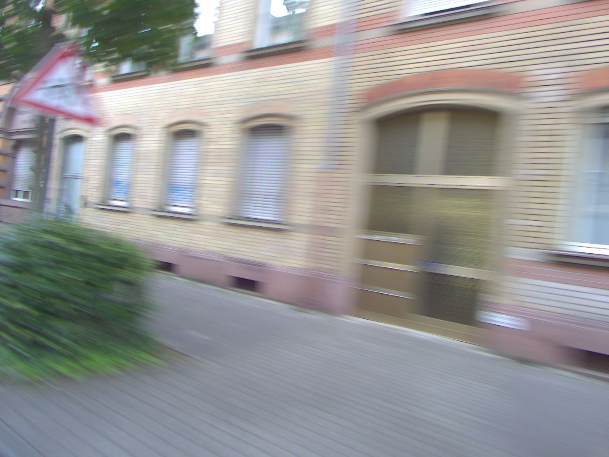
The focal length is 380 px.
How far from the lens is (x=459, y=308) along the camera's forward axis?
5673 millimetres

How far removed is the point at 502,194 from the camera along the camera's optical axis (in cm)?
552

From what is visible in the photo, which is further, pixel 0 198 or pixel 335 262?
pixel 0 198

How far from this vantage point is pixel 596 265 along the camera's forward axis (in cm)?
469

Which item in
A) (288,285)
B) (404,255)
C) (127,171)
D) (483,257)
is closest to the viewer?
(483,257)

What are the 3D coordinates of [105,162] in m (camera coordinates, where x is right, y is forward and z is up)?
(-5.46, 10.30, 1.74)

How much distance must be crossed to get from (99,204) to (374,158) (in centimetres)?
773

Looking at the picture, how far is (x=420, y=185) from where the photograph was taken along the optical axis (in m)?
6.10

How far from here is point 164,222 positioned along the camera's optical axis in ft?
29.3

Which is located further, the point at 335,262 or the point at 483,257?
the point at 335,262

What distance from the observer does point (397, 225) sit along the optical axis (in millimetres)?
6224

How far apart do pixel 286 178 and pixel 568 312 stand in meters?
4.88

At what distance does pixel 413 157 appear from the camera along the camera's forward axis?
6.20m

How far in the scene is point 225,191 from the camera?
799cm

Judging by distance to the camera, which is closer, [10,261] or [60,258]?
[10,261]

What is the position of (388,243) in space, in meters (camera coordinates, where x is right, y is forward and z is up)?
(1.41, 6.34, -0.24)

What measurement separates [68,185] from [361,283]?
32.1 ft

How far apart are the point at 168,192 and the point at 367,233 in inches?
207

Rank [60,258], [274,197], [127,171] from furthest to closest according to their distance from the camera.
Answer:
[127,171] > [274,197] > [60,258]

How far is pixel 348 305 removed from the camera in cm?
656

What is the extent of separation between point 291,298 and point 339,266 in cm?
110

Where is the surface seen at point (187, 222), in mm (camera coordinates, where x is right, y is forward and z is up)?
(-2668, 8528, 126)

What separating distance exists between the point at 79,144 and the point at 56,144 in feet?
2.27
